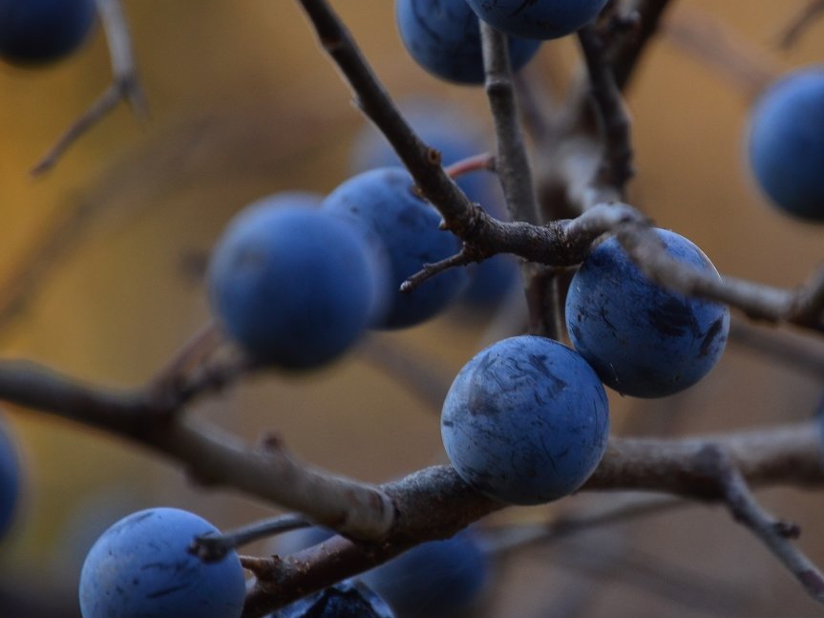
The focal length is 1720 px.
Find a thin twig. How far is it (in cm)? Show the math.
Pixel: (517, 179)
Opposite edges: (486, 23), (550, 337)
Size in the image = sqrt((550 - 486)**2 + (337 - 23)**2) = 320 px
Real size ~ 2.3 cm
Distance from the camera = focal length * real size / size in the image = 1720 * 2.3 / 320 = 12.4 cm
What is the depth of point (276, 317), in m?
0.122
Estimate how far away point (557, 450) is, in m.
0.116
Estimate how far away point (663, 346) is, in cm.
11.8
